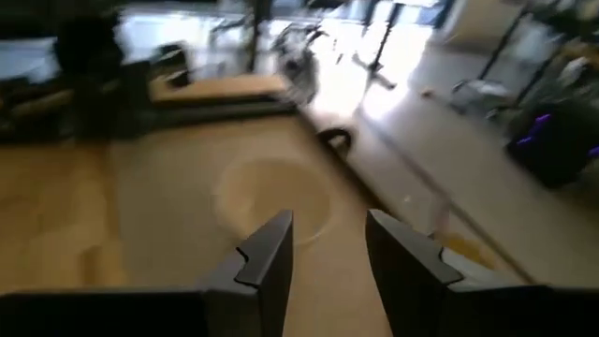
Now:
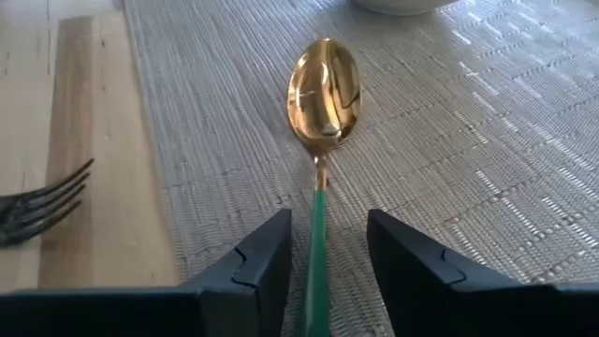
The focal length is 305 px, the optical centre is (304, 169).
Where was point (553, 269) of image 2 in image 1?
out of view
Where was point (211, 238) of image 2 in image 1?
out of view
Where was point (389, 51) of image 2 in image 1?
hidden
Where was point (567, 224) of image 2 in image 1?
out of view
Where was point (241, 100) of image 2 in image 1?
hidden
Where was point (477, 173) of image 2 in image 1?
out of view
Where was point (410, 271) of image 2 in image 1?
on the gripper
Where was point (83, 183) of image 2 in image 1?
out of view
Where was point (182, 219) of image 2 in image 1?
out of view
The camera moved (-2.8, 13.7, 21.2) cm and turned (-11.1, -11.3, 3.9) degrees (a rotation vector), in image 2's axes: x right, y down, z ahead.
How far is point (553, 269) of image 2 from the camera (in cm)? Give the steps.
In image 1: out of view, so can't triangulate
Depth: about 10.6 cm
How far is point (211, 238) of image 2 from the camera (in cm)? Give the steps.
In image 1: out of view, so can't triangulate
Depth: about 11.1 cm
